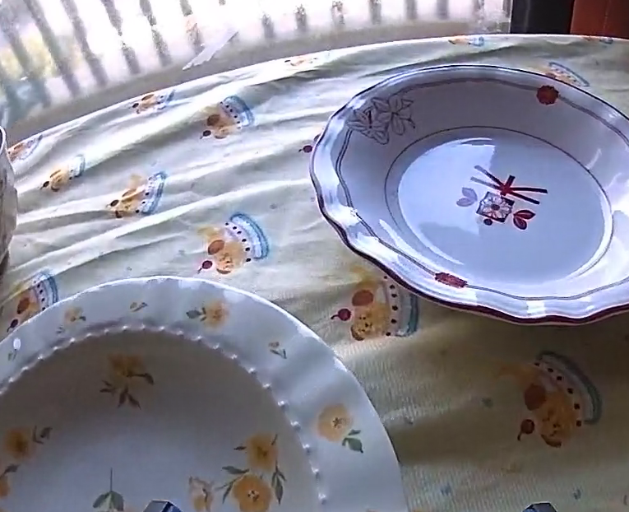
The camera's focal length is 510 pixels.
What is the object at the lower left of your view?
A white plate with yellow flowers

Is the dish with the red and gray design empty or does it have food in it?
It is empty.

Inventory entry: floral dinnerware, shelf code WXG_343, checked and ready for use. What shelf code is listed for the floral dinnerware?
The shelf code listed is WXG_343.

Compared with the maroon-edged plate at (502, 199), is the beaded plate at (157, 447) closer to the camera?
Yes.

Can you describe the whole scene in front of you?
Two decorated white dishes sit on a pale yellow tablecloth printed with a repeating colorful pattern. One has yellow flowers and a beaded ring, and the other has a wavy dark red edge with a red and gray design. Bright light comes in from behind the table, and part of another object shows at the left edge.

